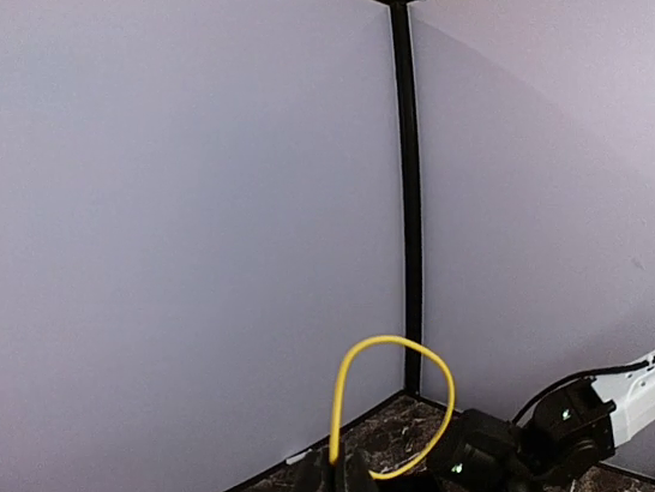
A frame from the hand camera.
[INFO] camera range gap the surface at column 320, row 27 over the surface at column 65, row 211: 9.6 inches
